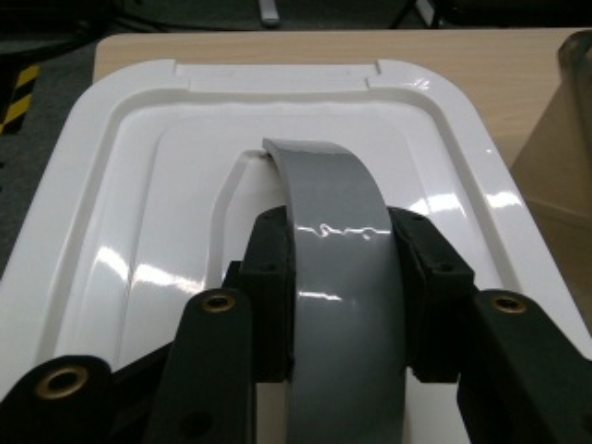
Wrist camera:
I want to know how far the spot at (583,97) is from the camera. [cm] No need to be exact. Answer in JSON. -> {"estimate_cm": 19}
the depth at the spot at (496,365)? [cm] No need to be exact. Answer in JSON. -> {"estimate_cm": 6}
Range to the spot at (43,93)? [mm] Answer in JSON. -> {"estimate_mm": 1255}
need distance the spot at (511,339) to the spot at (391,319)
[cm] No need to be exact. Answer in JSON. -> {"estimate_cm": 3}
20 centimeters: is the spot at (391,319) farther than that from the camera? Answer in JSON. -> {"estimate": false}
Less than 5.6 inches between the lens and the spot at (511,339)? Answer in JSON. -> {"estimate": true}
